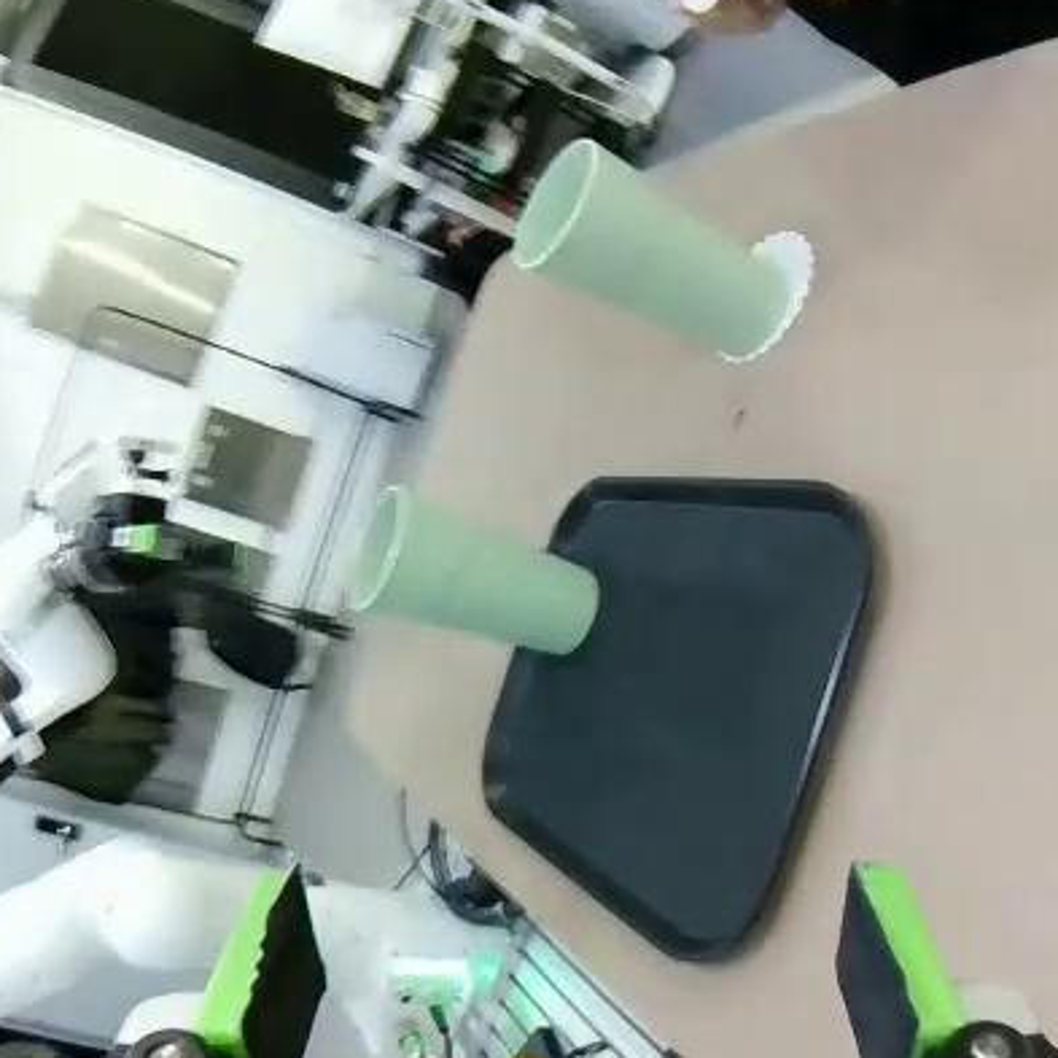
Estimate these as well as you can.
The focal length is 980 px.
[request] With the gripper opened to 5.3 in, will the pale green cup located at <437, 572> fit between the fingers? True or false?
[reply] True
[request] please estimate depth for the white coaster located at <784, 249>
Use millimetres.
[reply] 609
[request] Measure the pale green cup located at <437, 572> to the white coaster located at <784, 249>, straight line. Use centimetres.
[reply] 31.4
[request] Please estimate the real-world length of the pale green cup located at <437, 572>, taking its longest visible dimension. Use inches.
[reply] 6.6
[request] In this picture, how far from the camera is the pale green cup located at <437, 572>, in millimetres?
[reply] 615
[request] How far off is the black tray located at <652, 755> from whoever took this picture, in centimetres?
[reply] 58.1
